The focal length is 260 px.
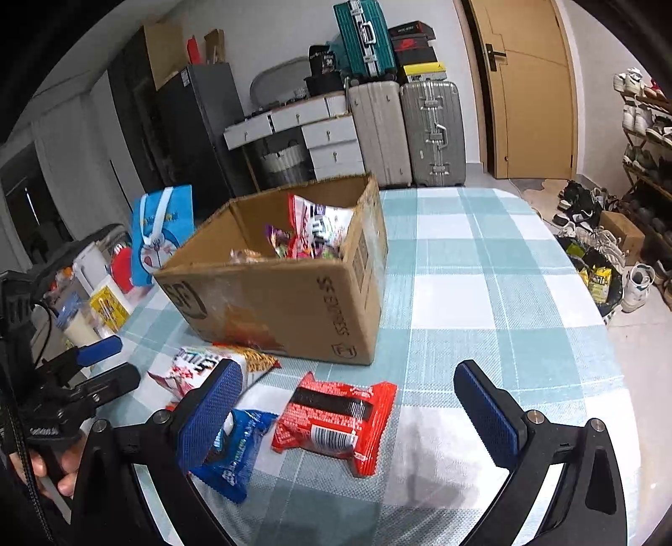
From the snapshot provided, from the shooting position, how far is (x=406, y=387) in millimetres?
177

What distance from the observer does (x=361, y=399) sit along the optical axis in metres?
0.151

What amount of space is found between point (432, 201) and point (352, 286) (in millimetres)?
330

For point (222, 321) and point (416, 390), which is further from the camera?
point (222, 321)

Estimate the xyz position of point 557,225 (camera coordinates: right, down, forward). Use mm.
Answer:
(1116, -348, 997)

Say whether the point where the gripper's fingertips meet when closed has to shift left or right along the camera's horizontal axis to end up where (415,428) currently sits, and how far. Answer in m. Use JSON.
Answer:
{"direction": "right", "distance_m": 0.045}

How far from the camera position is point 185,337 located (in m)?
0.275

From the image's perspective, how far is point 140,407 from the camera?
0.200 metres

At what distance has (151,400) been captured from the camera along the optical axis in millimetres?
206

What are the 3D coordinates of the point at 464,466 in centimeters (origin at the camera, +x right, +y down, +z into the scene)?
(7.3, 11.0, 12.1)

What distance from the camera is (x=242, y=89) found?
5.255 feet

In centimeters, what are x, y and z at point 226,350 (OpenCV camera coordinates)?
(-9.6, 4.7, 18.4)

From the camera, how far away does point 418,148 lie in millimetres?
1341

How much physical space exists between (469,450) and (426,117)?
1.568 m

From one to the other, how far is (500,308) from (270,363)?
0.692 feet

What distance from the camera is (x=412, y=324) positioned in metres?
0.222

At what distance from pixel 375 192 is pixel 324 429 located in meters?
0.200

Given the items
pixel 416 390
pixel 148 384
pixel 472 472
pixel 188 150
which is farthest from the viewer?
pixel 188 150

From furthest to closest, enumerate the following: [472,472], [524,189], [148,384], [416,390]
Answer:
[524,189]
[148,384]
[416,390]
[472,472]

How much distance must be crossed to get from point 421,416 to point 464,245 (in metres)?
0.217

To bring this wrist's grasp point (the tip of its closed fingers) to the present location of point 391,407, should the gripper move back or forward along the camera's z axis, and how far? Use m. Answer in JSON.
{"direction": "forward", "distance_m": 0.025}

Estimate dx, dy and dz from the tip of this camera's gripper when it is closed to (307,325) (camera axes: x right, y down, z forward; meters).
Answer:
(-0.029, -0.013, 0.045)

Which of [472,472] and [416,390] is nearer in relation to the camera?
[472,472]

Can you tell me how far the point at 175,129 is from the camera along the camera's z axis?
4.876 ft

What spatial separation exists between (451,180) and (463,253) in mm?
1403

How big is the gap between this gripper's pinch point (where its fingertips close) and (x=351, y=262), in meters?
0.054
